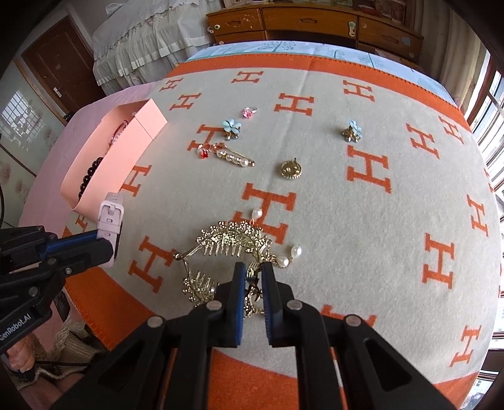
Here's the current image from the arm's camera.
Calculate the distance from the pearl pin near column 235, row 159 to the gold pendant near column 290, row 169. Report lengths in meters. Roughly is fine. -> ~0.05 meters
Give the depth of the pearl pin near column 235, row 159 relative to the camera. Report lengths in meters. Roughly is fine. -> ~0.18 meters
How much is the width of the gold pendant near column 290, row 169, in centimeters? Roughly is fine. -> ~2 centimeters
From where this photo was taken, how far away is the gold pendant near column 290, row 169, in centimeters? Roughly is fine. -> ~16 centimeters
